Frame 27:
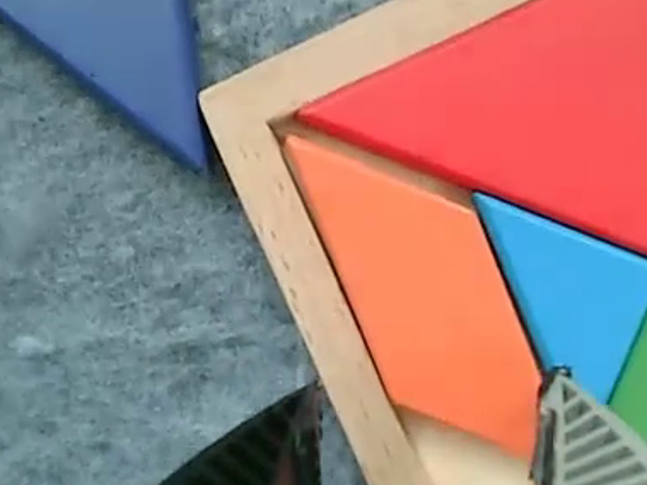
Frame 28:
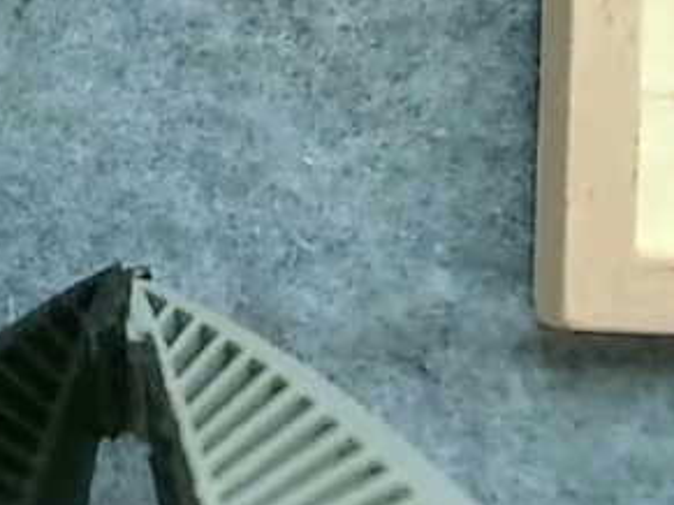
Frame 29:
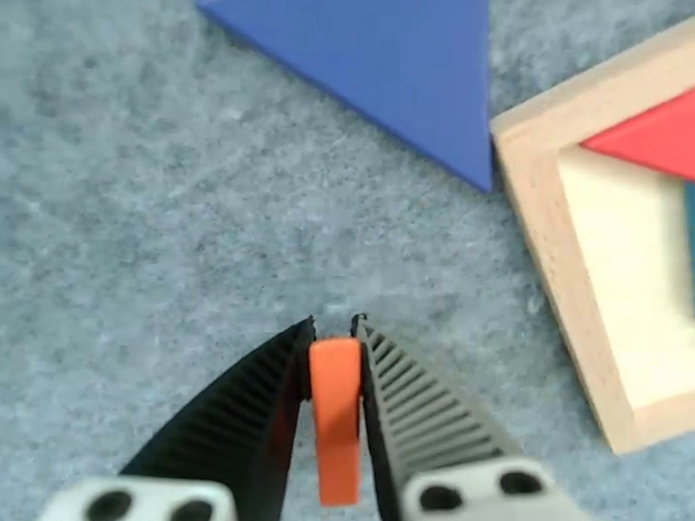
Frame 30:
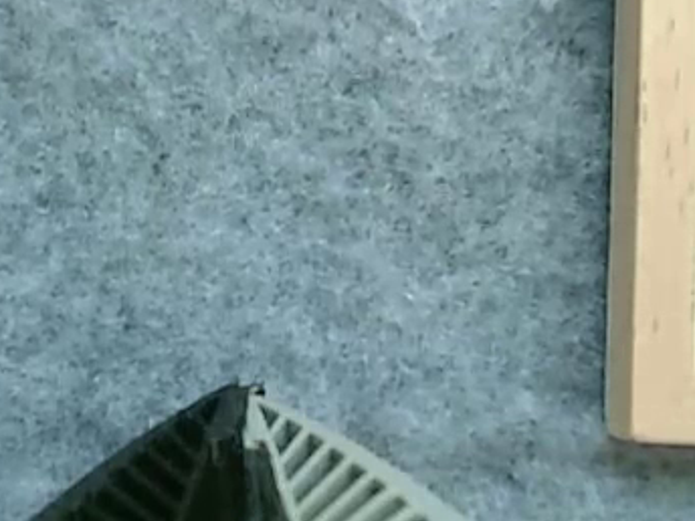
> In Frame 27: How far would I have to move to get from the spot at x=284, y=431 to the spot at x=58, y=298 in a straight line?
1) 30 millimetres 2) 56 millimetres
2)
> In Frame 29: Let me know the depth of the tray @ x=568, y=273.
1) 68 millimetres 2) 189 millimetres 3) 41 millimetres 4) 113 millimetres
4)
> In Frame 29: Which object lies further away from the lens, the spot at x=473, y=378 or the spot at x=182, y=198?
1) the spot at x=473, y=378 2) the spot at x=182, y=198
1)
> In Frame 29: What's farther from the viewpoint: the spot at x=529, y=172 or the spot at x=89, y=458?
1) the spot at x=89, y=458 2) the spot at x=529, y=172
1)
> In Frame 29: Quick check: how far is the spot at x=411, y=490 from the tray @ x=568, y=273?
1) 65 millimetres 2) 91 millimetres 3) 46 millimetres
1)
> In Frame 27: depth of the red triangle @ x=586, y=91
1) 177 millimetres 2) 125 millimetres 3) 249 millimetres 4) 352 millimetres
2)
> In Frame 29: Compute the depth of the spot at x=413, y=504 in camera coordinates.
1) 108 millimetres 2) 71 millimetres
2)
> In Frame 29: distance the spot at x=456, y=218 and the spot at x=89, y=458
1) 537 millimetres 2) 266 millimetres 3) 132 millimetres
3)
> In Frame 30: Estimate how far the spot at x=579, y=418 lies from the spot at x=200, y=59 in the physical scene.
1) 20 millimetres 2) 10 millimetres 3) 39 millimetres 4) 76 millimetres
4)
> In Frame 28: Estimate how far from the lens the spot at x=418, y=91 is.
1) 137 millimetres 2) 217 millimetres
1)
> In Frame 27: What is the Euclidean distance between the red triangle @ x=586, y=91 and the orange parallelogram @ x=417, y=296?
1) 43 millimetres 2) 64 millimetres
1)
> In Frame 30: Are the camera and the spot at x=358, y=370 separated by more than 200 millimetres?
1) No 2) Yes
1)
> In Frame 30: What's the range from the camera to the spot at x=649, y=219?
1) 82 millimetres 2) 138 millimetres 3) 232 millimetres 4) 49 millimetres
2)
